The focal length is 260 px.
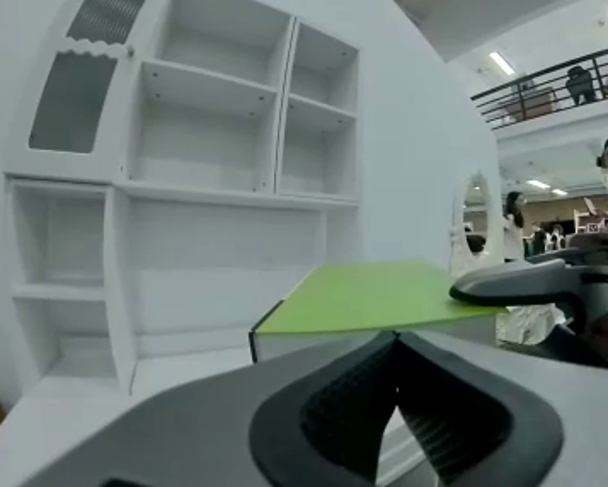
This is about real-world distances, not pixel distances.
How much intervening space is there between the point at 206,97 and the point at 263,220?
0.452 metres

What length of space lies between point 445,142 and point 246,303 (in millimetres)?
1424

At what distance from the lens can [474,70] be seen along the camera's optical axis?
3428 millimetres

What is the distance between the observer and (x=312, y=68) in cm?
97.5

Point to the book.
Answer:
[365, 292]

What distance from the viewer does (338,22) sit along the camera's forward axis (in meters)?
1.041

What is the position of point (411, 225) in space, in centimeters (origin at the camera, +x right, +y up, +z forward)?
(53.3, 8.5, 121.5)

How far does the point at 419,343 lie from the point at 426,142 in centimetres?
148.3

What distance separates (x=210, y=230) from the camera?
2.973 ft

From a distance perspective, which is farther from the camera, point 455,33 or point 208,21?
point 455,33

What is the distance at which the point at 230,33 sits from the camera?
2.689 feet

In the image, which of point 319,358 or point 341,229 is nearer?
point 319,358

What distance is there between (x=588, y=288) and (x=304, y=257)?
37.58 inches

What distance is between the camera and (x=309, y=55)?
88.5cm

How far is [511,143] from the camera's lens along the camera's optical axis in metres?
2.733

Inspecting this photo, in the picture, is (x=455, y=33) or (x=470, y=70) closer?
(x=455, y=33)

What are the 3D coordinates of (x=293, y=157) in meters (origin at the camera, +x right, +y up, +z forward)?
(-0.050, 0.331, 0.995)

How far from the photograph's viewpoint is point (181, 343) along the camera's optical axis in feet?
2.777
